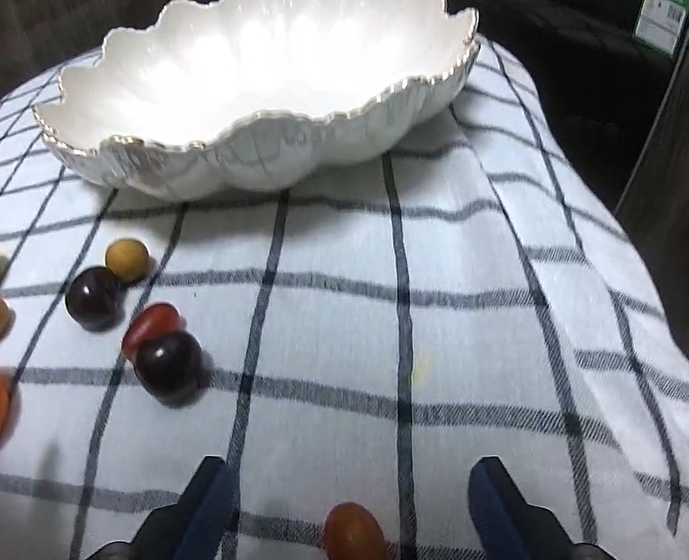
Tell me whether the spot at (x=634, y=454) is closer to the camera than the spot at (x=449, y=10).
Yes
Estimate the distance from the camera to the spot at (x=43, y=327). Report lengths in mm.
That's 200mm.
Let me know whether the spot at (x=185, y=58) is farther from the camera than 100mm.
Yes
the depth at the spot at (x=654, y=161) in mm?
That's 382mm.
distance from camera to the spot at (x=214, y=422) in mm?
About 164mm from the camera.
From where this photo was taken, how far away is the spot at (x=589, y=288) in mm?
Its depth is about 176mm.
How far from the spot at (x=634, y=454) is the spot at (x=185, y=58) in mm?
They're about 410mm apart.
